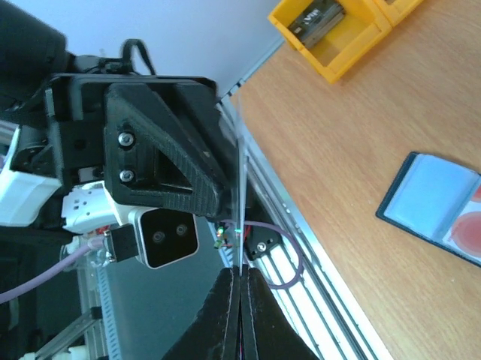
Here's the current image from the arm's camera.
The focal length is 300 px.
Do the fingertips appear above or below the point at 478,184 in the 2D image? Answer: below
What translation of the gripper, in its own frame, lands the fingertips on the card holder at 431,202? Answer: right 0.240 metres / down 0.115 metres / forward 0.249 metres
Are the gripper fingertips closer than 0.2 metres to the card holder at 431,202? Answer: no
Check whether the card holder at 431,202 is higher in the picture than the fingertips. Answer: yes
